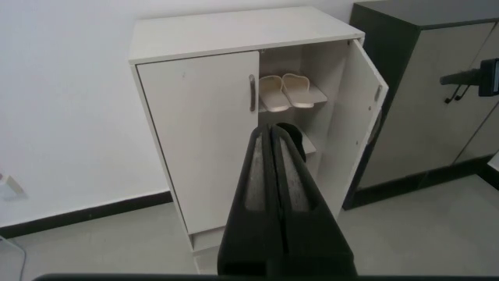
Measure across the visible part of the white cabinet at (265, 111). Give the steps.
Actual span ≈ 60.5 cm
Edge pixels: (154, 139), (383, 82)
Span in pixels = √((383 - 154)² + (139 - 82)²) = 236 px
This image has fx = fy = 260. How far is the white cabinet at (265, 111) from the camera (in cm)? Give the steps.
Distance from the camera = focal length · actual span / span in pixels = 260 · 60.5 / 236 = 66.7 cm
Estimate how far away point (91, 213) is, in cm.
120.4
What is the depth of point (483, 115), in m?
1.09
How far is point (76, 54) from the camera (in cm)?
78.7
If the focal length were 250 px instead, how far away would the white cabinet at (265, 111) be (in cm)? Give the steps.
Distance from the camera = focal length · actual span / span in pixels = 250 · 60.5 / 236 = 64.1 cm
